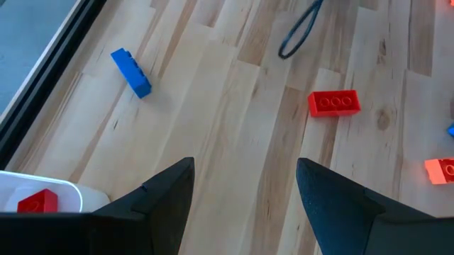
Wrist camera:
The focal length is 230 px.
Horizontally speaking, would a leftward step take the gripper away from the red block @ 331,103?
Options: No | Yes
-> Yes
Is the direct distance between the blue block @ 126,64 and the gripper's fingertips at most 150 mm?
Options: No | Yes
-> No
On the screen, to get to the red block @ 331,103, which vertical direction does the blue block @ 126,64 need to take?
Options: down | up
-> down
